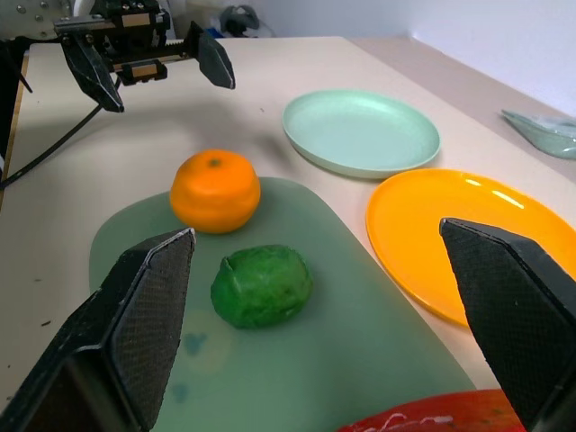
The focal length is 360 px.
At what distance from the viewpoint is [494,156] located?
452mm

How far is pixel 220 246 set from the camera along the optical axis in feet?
0.951

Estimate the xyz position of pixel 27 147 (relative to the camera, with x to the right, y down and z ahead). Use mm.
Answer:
(-271, -71, 371)

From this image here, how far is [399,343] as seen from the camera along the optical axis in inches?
9.52

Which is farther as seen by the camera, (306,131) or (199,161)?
(306,131)

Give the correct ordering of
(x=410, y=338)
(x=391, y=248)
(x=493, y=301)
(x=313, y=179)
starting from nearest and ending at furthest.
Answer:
(x=493, y=301) → (x=410, y=338) → (x=391, y=248) → (x=313, y=179)

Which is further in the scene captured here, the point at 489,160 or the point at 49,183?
the point at 489,160

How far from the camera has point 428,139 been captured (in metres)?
0.446

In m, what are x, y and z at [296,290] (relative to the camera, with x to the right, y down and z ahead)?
(0.008, 0.047, 0.221)

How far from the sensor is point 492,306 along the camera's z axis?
77mm

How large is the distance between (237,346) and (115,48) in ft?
0.743

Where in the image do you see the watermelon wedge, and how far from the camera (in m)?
[423,415], 0.172 m

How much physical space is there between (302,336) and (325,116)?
1.060 feet

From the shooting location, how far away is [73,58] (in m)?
0.224

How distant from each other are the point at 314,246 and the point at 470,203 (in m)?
0.178

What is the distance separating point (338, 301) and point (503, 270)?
0.645 ft

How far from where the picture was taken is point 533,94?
61.7 centimetres

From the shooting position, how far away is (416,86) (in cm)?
61.0
